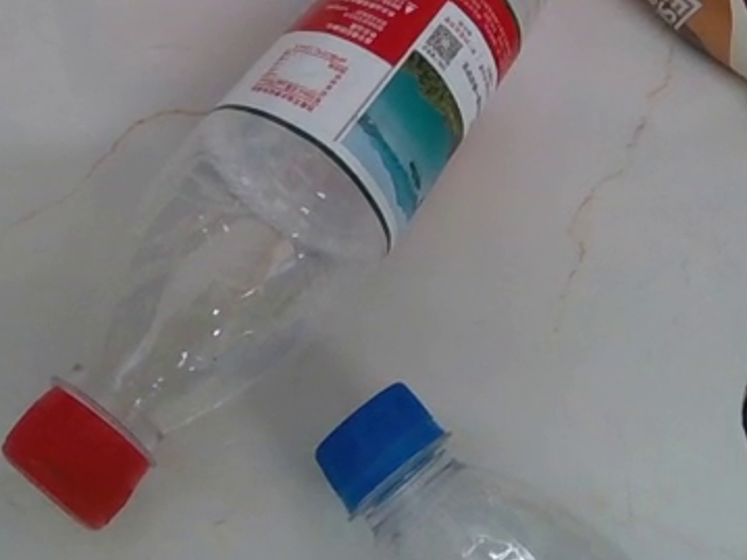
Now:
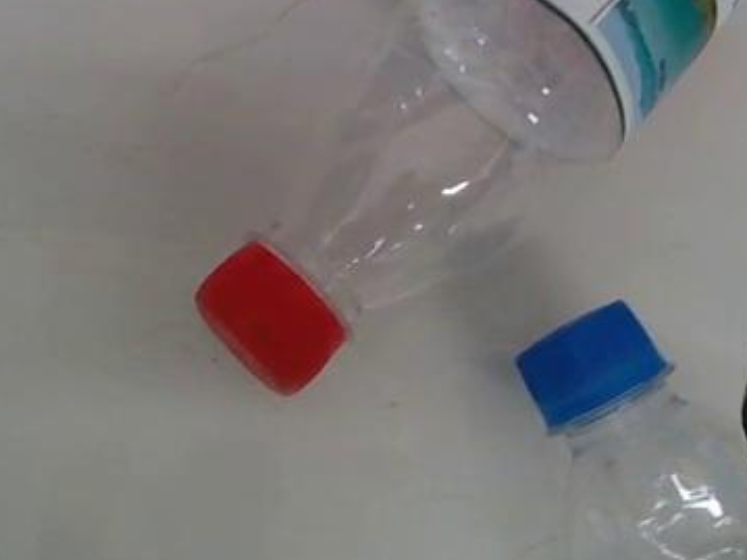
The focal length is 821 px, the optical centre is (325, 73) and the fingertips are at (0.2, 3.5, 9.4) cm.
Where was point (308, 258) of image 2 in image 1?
[105, 393]
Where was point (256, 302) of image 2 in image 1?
[58, 445]
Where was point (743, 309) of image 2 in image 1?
[536, 372]
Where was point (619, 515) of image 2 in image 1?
out of view
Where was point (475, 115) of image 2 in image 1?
[253, 233]
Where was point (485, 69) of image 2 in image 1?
[260, 189]
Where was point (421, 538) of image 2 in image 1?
out of view
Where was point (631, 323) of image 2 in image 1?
[409, 400]
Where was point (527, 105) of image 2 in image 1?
[297, 218]
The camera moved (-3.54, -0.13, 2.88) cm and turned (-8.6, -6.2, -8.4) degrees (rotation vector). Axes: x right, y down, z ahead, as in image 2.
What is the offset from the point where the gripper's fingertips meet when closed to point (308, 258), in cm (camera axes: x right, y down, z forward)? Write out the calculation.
Same point in image 1: (105, 393)
Lens distortion: small
Corrected for the turn = (105, 393) rotated by (8.6, 6.2, 8.4) degrees = (172, 226)
Disparity in x = 172 - 308 = -136 px
Pixels from centre = 172 - 325 = -153 px
Depth = (focal length * move right - pixels from centre * move ahead) / disparity = (821 * (-3.54) - (-153) * 2.88) / (-136) = (-2906.34 - (-440.64)) / (-136) = -2465.7 / (-136) = 18.1 cm
Right of the camera = (x - centre x) * depth / focal length = (308 - 325) * 18.1 / 821 = -0.4 cm
Down from the camera = (y - centre y) * depth / focal length = (258 - 73) * 18.1 / 821 = 4.1 cm
Offset = (right, down, depth) - fingertips = (-0.4, 4.1, 18.1) - (0.2, 3.5, 9.4) = (-0.6, 0.6, 8.7) cm
Between the fingers? no
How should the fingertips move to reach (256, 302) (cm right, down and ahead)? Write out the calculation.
Same point in image 1: (58, 445)
Lens distortion: small
Corrected for the turn = (58, 445) rotated by (8.6, 6.2, 8.4) degrees = (125, 264)
Disparity in x = 125 - 256 = -131 px
Pixels from centre = 125 - 325 = -200 px
Depth = (focal length * move right - pixels from centre * move ahead) / disparity = (821 * (-3.54) - (-200) * 2.88) / (-131) = (-2906.34 - (-576)) / (-131) = -2330.34 / (-131) = 17.8 cm
Right of the camera = (x - centre x) * depth / focal length = (256 - 325) * 17.8 / 821 = -1.5 cm
Down from the camera = (y - centre y) * depth / focal length = (302 - 73) * 17.8 / 821 = 5.0 cm
Offset = (right, down, depth) - fingertips = (-1.5, 5.0, 17.8) - (0.2, 3.5, 9.4) = (-1.7, 1.5, 8.4) cm
Between the fingers? no
